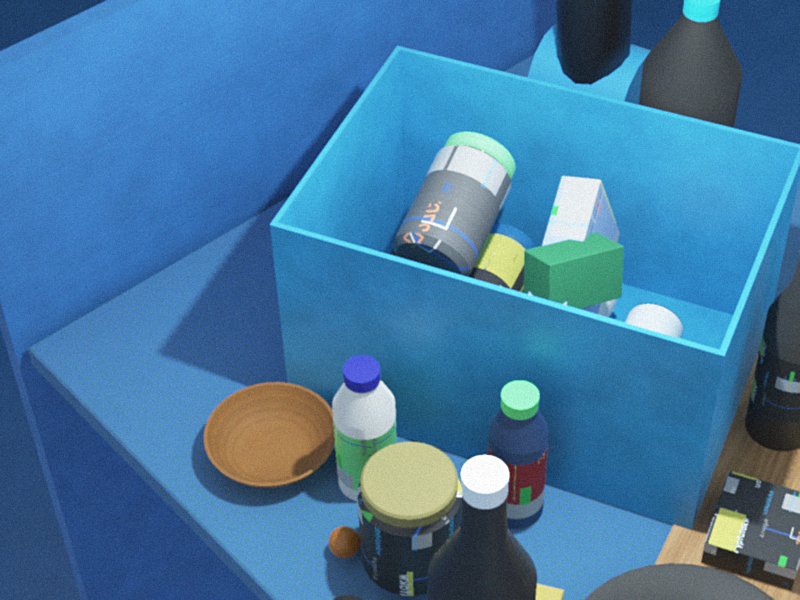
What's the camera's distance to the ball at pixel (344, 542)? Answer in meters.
1.31 m

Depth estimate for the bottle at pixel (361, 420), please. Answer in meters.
1.29 m

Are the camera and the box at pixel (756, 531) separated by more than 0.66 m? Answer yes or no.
Yes

